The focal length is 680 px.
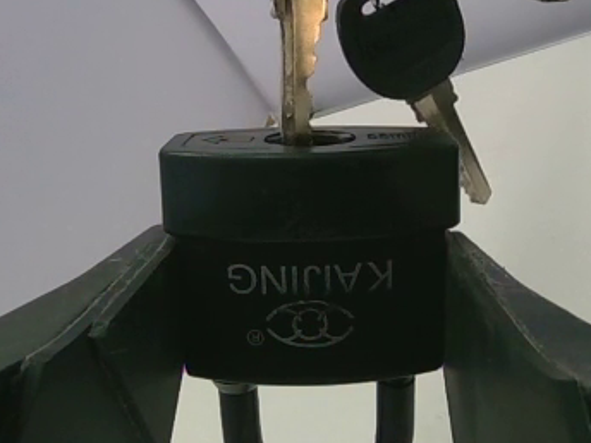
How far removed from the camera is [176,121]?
0.772 meters

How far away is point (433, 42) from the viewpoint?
0.461ft

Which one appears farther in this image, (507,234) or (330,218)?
(507,234)

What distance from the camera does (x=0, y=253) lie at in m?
0.586

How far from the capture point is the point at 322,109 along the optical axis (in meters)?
0.888

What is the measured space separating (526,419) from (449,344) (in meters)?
0.052

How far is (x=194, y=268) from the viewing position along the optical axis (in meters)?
0.127

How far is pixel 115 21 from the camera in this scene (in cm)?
72.4

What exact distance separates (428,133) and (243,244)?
0.148 ft

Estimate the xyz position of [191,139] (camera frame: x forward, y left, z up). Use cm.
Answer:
(13.6, 2.1, 1.7)

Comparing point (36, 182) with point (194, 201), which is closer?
point (194, 201)

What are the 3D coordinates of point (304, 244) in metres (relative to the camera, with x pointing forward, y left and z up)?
(0.119, -0.002, -0.004)

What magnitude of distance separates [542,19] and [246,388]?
65.7 centimetres

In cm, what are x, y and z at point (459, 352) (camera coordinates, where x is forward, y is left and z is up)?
(11.7, -2.8, -2.3)

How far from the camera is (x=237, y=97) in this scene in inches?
34.11

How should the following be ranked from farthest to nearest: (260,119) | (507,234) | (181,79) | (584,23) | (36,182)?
(260,119)
(181,79)
(584,23)
(36,182)
(507,234)

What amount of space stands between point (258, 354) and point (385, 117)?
62.2 cm

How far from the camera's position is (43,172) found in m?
0.629

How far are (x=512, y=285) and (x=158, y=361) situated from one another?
0.062 metres

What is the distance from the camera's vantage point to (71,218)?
0.646 m

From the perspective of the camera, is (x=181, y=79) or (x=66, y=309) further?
(x=181, y=79)

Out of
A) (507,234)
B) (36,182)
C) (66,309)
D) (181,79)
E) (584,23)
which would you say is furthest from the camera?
(181,79)
